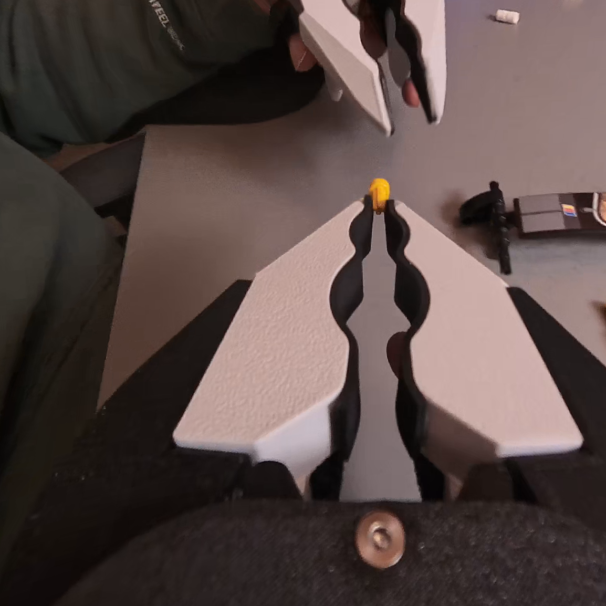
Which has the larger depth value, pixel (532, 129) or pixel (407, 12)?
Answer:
Pixel (532, 129).
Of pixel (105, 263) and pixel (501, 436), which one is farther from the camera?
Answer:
Pixel (105, 263).
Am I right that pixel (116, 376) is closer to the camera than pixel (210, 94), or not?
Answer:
Yes.
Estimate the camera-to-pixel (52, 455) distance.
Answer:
About 23.3 cm.
